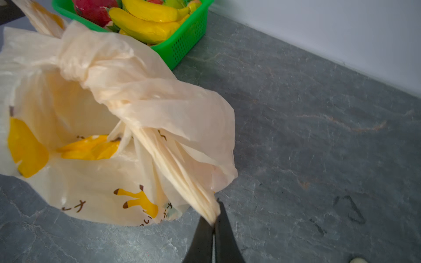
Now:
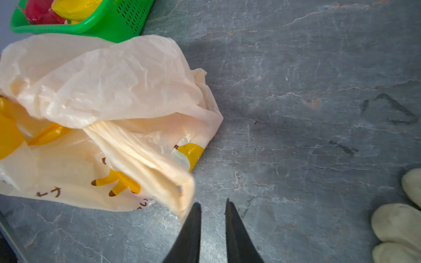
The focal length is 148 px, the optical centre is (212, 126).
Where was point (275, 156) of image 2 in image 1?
[270, 217]
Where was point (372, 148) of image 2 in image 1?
[335, 234]
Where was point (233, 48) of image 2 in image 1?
[255, 115]
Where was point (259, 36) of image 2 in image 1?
[276, 115]
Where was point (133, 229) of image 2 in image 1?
[128, 248]
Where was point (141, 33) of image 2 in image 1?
[178, 65]
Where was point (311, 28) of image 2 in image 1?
[313, 127]
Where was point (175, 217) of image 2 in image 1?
[174, 248]
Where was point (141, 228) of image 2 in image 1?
[137, 250]
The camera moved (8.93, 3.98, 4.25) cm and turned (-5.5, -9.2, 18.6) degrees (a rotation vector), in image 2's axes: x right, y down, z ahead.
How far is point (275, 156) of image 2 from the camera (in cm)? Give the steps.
In image 1: (270, 217)
Lens distortion: small, but non-square pixels can throw off triangulation
Depth by eye ≈ 19.5 cm
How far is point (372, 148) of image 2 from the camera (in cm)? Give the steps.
In image 1: (335, 234)
Lens distortion: small, but non-square pixels can throw off triangulation
Depth by eye ≈ 16.6 cm
